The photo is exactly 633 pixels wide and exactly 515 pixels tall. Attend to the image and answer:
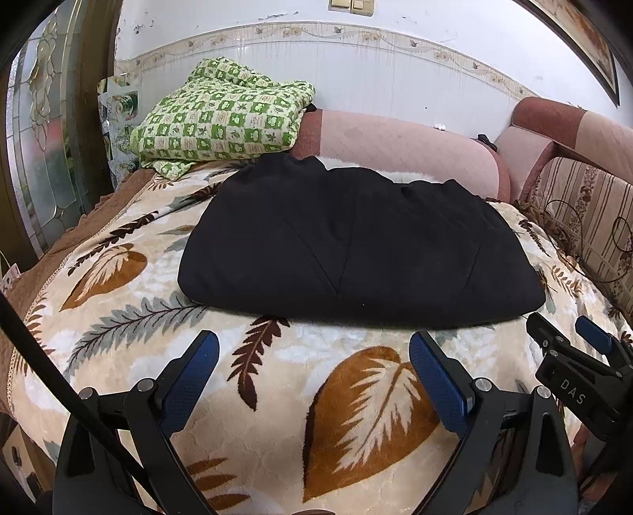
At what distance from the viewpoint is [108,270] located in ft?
0.838

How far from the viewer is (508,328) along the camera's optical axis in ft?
0.844

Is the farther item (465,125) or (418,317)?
(465,125)

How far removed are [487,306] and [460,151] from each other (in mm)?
656

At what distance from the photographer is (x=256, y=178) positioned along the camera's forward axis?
319 millimetres

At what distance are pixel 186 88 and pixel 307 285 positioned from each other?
83.4 centimetres

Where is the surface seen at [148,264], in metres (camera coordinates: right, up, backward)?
(-0.241, 0.000, -0.294)

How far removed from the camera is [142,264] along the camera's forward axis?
29.1 cm

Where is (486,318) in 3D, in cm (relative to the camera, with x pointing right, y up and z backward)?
(21.4, -6.8, -24.5)

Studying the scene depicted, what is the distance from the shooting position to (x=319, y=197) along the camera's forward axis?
0.850 feet

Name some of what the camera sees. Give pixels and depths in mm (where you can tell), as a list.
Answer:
- green checked quilt [225, 118]: 512 mm
- leaf-patterned blanket [356, 396]: 188 mm
- large black garment [356, 246]: 230 mm
- glass door [43, 131]

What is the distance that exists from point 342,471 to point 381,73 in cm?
108.8

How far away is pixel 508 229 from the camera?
1.015 ft

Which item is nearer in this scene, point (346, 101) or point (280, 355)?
point (280, 355)

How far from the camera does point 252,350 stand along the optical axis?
21.7 centimetres

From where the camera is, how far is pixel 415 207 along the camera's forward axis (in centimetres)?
29.7

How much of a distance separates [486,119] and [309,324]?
1.176m

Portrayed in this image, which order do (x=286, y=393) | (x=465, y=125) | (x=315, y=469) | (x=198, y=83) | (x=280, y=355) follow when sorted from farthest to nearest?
(x=465, y=125) → (x=198, y=83) → (x=280, y=355) → (x=286, y=393) → (x=315, y=469)
